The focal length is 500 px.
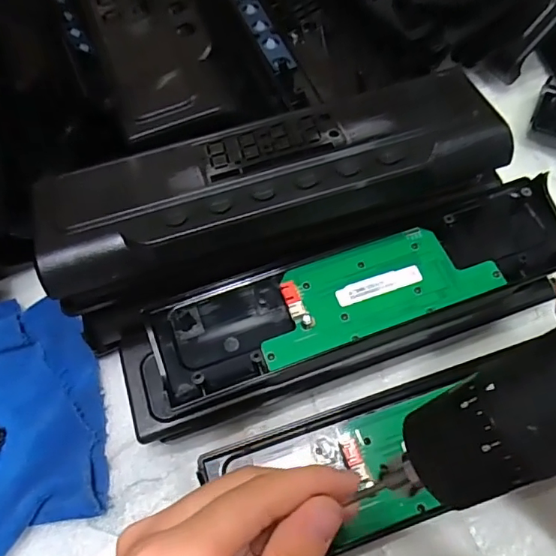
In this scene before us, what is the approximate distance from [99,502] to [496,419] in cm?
21.7

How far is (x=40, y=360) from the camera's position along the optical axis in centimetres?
30.2

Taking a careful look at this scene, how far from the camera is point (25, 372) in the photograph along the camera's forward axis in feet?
0.981

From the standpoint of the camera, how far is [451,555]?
0.251 meters

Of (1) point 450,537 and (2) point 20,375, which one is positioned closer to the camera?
(1) point 450,537

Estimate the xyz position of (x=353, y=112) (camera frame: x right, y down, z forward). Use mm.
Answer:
(41, -89, 270)

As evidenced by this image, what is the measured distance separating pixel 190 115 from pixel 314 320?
132 mm

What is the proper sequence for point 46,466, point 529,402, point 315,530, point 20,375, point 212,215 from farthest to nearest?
point 20,375 > point 46,466 > point 212,215 > point 315,530 > point 529,402

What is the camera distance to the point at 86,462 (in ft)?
0.898

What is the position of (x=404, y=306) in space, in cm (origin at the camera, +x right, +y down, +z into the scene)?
(6.9, 1.6, 27.4)

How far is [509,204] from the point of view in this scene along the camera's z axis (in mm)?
304

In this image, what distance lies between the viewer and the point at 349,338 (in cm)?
26.6

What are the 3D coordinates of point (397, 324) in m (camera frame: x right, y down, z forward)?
(0.064, 0.025, 0.271)

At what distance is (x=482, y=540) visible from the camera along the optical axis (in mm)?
255

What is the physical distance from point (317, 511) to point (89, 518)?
14.7 centimetres

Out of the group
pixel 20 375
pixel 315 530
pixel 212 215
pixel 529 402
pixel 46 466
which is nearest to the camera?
pixel 529 402

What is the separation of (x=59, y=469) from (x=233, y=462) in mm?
93

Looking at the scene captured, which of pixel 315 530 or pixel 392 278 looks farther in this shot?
pixel 392 278

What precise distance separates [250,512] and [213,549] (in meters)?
0.017

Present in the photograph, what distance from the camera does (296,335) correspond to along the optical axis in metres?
0.267

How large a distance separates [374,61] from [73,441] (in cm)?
30.0

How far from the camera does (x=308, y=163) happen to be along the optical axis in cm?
25.1
